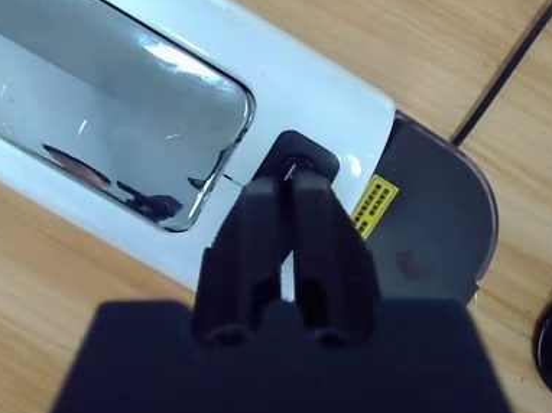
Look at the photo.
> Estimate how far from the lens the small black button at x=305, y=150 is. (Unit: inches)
The depth is 4.9 inches.
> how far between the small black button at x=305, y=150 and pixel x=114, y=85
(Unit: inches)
That's roughly 2.3 inches.
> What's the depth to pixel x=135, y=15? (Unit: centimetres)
Pixel x=135, y=15 sits about 12.5 centimetres away.
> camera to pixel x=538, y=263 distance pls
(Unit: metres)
It's about 0.350 metres away.
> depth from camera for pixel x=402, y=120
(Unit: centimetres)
Around 17.3 centimetres.
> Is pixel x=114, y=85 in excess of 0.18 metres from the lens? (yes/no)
No.
